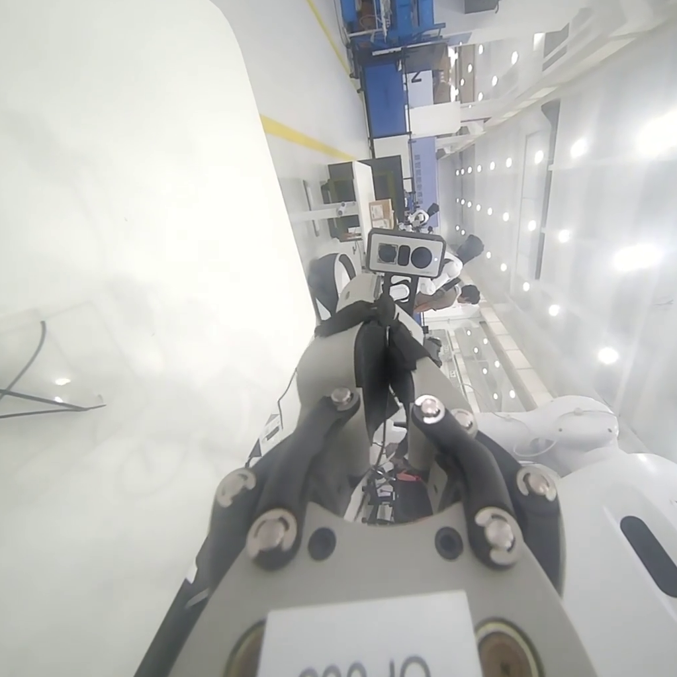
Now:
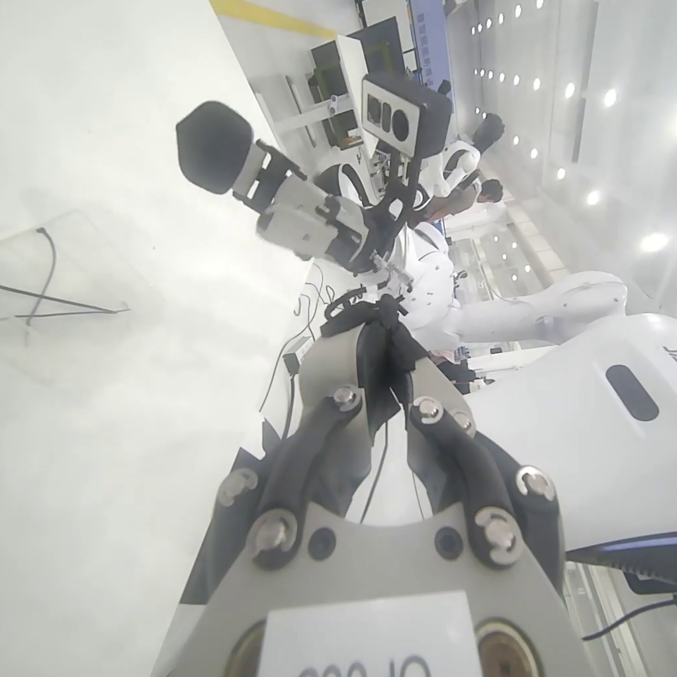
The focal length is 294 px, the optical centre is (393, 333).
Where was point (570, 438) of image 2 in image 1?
[592, 609]
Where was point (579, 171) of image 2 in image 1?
[541, 287]
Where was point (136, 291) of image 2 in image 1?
[118, 385]
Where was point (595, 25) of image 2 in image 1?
[551, 185]
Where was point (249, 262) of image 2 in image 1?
[244, 349]
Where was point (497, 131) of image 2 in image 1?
[477, 249]
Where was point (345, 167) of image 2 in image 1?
[341, 257]
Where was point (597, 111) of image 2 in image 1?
[554, 244]
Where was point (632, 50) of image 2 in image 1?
[580, 206]
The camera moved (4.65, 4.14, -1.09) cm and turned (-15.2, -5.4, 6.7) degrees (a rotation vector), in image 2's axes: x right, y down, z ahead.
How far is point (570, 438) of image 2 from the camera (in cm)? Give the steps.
Match in image 1: (592, 609)
Lens distortion: small
With the camera's turn undone = (592, 609) rotated by (15.2, 5.4, -6.7) degrees = (619, 480)
Disparity in x = 619 - 570 = 49 px
Pixels from centre = 619 - 393 = 226 px
Depth = (focal length * move right - pixels from centre * move ahead) / disparity = (294 * 4.65 - 226 * (-1.09)) / 49 = (1367.1 - (-246.34)) / 49 = 1613.44 / 49 = 32.9 cm
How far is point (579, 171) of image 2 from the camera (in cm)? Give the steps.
Match in image 1: (541, 287)
Lens distortion: small
With the camera's turn undone = (541, 287) rotated by (15.2, 5.4, -6.7) degrees = (581, 174)
Disparity in y = 174 - 171 = 3 px, too small to triangulate
Depth: about 479.1 cm
